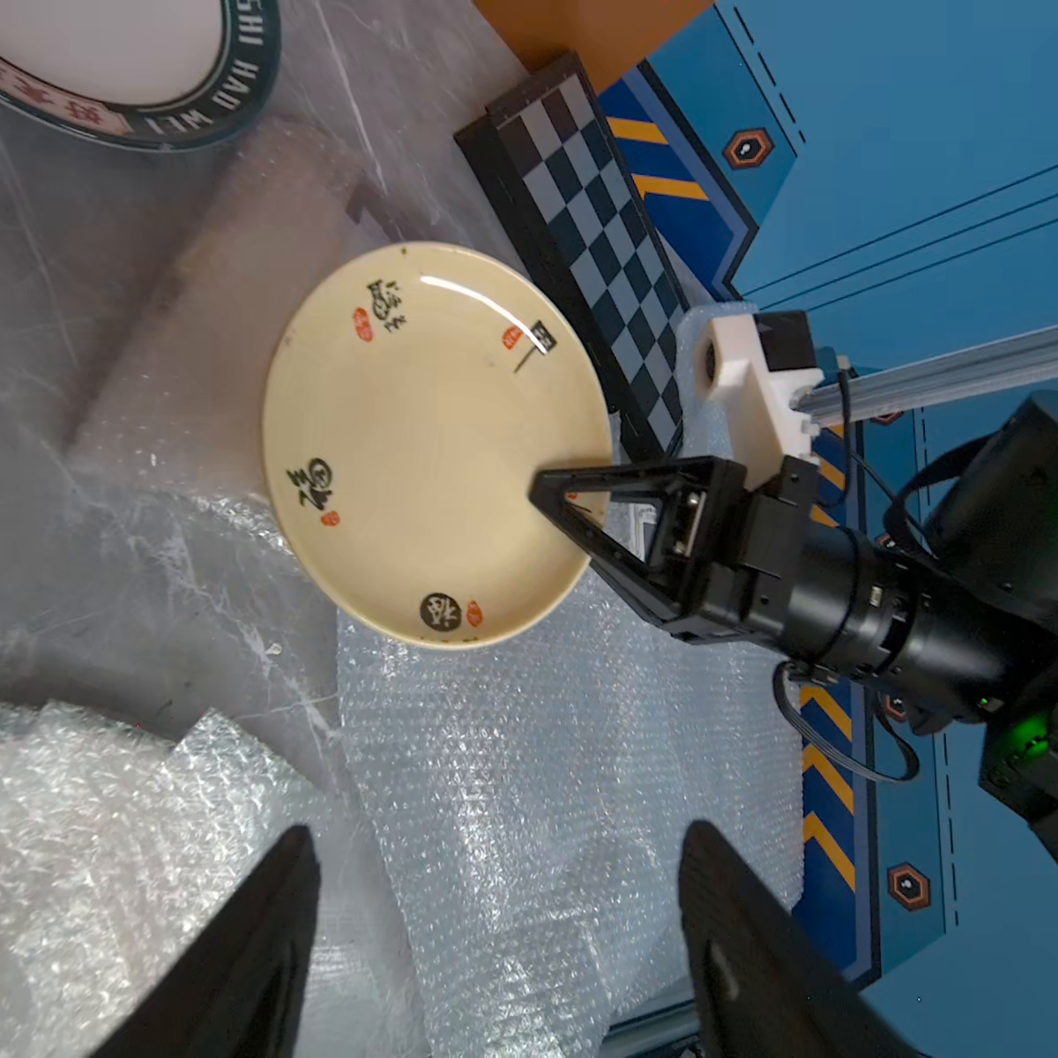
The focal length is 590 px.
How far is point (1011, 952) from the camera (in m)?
0.614
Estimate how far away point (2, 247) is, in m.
0.253
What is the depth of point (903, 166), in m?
0.568
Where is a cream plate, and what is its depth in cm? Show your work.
Location: (431, 391)
Opposite edges: (390, 635), (478, 253)
Size in the image = sqrt((478 - 390)**2 + (635 - 253)**2) = 392 px
Physical size ~ 14.9 cm
Distance = focal length * physical size / size in the image = 590 * 14.9 / 392 = 22.4 cm
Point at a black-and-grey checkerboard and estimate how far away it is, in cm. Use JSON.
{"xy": [543, 152], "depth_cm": 46.5}
